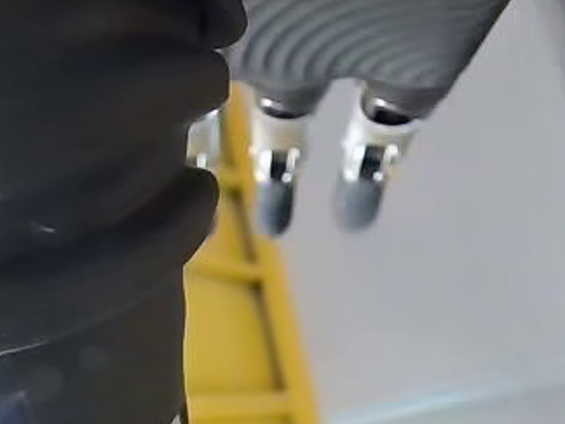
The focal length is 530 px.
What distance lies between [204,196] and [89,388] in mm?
31

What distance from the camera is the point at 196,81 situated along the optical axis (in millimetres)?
65

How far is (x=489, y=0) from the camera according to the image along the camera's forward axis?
0.303 feet

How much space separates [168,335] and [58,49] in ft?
0.139

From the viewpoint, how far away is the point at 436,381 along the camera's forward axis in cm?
92.8

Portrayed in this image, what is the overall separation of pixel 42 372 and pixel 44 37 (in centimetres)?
4.1

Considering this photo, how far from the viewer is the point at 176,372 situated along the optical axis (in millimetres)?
80

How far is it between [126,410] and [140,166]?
0.121ft

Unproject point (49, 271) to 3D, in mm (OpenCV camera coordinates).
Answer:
(-26, 7, 57)

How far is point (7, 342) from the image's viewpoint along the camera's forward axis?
0.056 metres

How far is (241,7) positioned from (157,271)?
34mm

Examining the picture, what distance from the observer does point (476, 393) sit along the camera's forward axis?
34.91 inches

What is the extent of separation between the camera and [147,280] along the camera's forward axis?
0.212 feet

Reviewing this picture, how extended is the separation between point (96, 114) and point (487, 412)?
3.119ft

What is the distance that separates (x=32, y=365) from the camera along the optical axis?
2.47 inches

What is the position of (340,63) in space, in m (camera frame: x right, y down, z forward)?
(0.011, -0.027, 0.107)

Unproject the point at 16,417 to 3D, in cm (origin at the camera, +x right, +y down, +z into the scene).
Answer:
(-3.5, 2.7, 6.4)

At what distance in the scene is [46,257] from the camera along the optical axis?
57 mm
